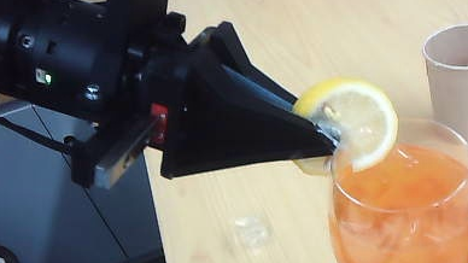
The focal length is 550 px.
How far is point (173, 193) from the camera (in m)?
0.560
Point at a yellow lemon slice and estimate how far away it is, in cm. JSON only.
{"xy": [351, 109], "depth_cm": 26.4}
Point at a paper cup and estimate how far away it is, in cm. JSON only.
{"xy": [467, 54], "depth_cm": 52.8}
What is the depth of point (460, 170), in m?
0.256
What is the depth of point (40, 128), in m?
1.066
